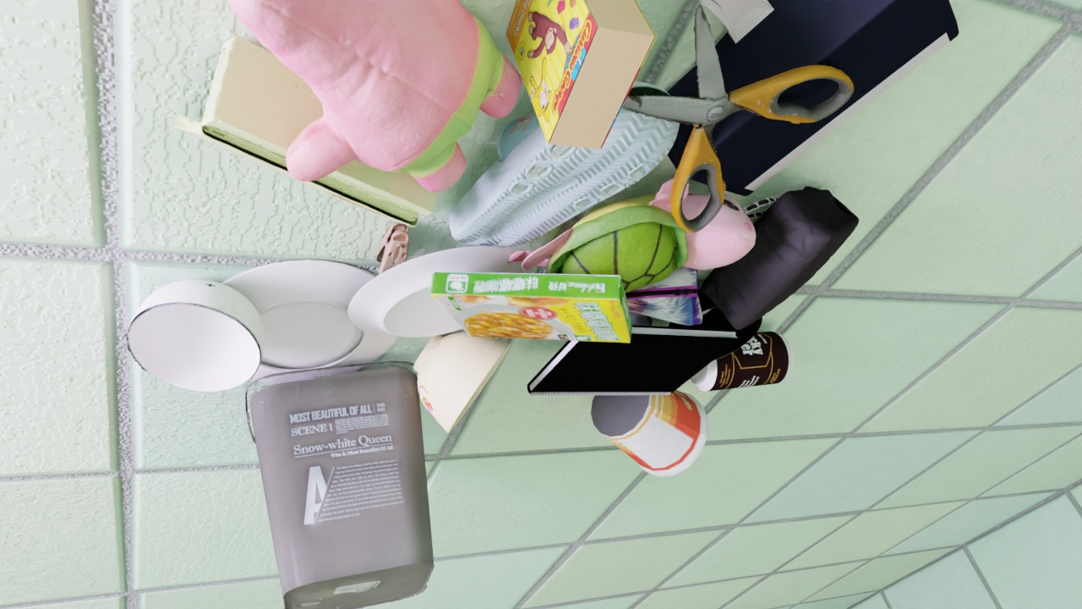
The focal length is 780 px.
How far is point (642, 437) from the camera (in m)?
0.992
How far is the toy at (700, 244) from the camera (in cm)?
73.4
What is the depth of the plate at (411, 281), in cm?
77.8
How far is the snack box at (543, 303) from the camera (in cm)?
72.6
